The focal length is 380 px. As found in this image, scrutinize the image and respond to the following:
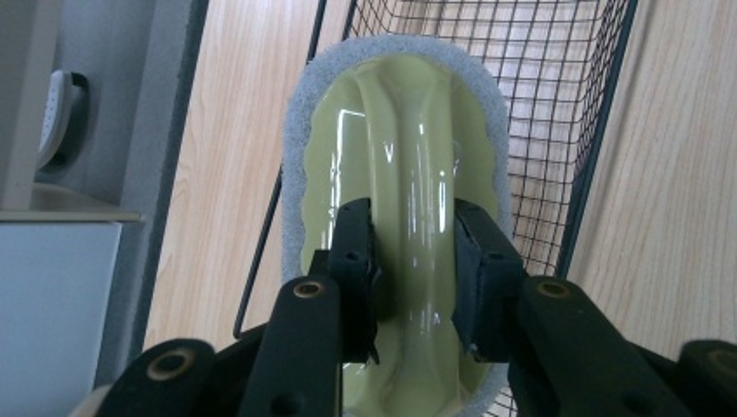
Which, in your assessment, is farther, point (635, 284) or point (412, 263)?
point (635, 284)

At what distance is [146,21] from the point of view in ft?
4.44

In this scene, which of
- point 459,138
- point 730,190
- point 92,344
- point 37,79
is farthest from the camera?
point 92,344

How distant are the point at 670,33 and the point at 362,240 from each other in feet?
0.83

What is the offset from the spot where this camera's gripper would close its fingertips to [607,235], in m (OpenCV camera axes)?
(0.138, 0.009, 0.118)

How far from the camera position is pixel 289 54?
1.119 ft

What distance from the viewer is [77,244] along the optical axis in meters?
1.16

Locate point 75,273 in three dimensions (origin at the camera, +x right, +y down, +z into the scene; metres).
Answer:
(-0.926, 0.205, 1.181)

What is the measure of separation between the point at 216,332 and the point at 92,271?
3.749 feet

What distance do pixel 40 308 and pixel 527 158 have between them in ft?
4.71

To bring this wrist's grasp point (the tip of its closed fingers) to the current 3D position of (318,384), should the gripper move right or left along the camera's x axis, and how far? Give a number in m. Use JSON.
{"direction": "left", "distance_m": 0.016}

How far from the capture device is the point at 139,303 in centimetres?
131.0

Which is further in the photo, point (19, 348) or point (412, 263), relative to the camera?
point (19, 348)

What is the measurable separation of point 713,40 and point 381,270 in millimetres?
254

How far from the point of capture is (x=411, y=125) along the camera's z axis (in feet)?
0.30

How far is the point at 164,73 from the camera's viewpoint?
4.263 feet

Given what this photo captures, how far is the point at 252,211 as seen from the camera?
0.35 m

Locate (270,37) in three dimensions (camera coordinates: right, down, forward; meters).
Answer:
(-0.092, -0.160, 0.351)

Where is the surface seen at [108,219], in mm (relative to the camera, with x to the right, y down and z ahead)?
(-862, 36, 1241)

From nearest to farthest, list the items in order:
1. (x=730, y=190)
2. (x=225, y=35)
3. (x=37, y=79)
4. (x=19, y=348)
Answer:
1. (x=730, y=190)
2. (x=225, y=35)
3. (x=37, y=79)
4. (x=19, y=348)

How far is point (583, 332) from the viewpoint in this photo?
6.0 cm

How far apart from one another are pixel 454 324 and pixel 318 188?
0.182ft

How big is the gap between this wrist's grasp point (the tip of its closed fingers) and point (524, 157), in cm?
17.3

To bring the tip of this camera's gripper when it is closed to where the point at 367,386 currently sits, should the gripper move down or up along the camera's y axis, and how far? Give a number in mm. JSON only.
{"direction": "down", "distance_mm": 35}

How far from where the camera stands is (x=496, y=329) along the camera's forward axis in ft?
0.26

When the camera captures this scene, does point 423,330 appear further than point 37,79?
No

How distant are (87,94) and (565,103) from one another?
182.4 cm
